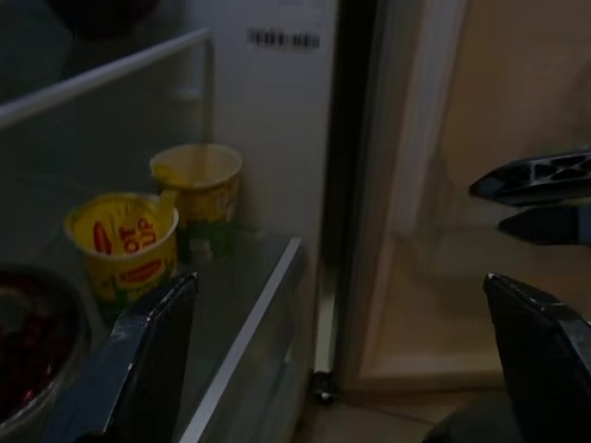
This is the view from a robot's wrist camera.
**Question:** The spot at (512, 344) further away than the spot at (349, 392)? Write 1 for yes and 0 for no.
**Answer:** 0

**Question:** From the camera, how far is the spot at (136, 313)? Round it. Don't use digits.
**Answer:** Eight centimetres

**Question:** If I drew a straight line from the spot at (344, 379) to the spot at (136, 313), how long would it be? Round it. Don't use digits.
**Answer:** Sixty-seven centimetres

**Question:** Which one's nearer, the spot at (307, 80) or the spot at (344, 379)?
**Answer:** The spot at (307, 80)

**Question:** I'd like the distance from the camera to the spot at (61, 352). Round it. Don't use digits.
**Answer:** Thirty-four centimetres

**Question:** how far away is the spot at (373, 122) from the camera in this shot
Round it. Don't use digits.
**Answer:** Forty-seven centimetres

